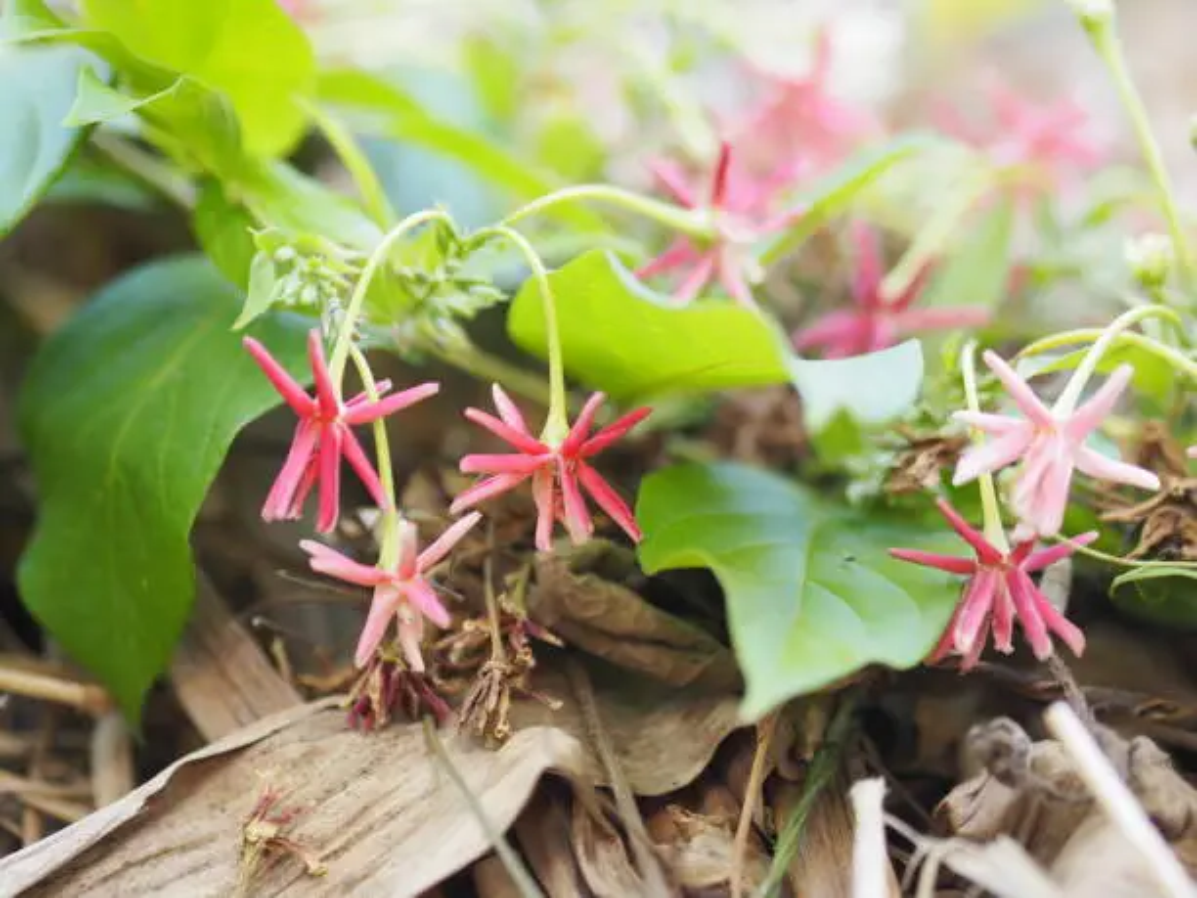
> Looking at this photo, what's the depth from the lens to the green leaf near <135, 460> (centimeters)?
38.1
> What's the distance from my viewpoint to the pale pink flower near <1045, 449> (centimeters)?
30.3
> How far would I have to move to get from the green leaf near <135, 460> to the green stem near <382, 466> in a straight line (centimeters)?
8.0
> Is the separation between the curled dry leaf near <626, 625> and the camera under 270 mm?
no
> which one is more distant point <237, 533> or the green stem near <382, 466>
point <237, 533>
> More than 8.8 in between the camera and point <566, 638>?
yes
